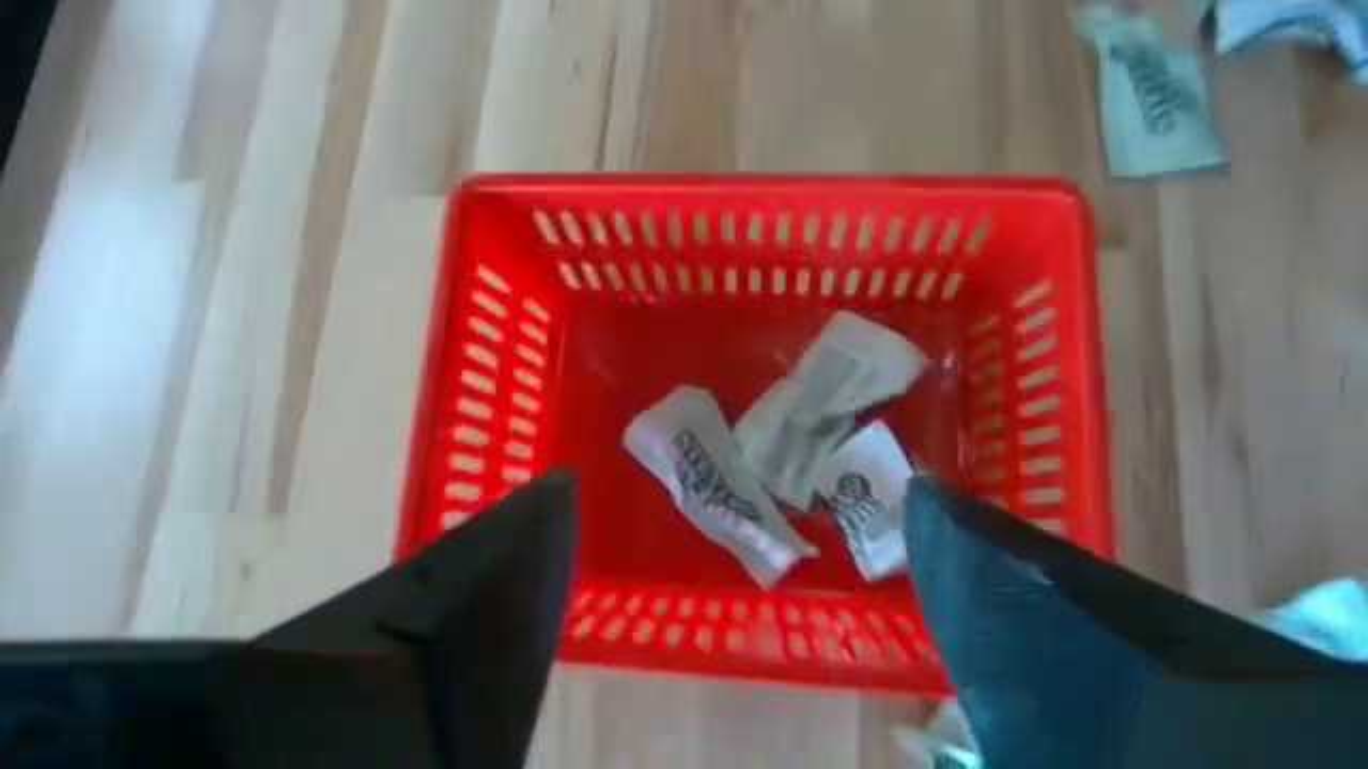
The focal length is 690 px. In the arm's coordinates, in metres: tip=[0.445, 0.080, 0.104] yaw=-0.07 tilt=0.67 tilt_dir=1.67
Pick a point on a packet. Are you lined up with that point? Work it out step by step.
Packet: pixel (676, 438)
Spot straight below the gripper: (769, 556)
Offset right in the image ≈ -0.025 m
Offset up in the image ≈ 0.032 m
Image right, in the arm's axes = (cos(yaw), sin(yaw)) = (cos(-0.07), sin(-0.07)) = (0.998, -0.070)
Image up, in the arm's axes = (-sin(yaw), cos(yaw)) = (0.070, 0.998)
Move = offset right * image right + offset up * image up = -0.025 * (0.998, -0.070) + 0.032 * (0.070, 0.998) = (-0.023, 0.034) m
Goal = tip + move = (0.445, 0.080) + (-0.023, 0.034) = (0.422, 0.114) m
Length of the move = sqrt((-0.023)^2 + 0.034^2) = 0.041 m
Lined up (within 0.02 m)? 0.041 >= 0.02, so no
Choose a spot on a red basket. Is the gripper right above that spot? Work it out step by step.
Red basket: pixel (633, 285)
Spot straight below the gripper: (769, 556)
Offset right in the image ≈ -0.039 m
Offset up in the image ≈ 0.081 m
Image right, in the arm's axes = (cos(yaw), sin(yaw)) = (cos(-0.07), sin(-0.07)) = (0.998, -0.070)
Image up, in the arm's axes = (-sin(yaw), cos(yaw)) = (0.070, 0.998)
Move = offset right * image right + offset up * image up = -0.039 * (0.998, -0.070) + 0.081 * (0.070, 0.998) = (-0.033, 0.084) m
Goal = tip + move = (0.445, 0.080) + (-0.033, 0.084) = (0.412, 0.164) m
Length of the move = sqrt((-0.033)^2 + 0.084^2) = 0.090 m
Lined up (within 0.02 m)? 0.090 >= 0.02, so no
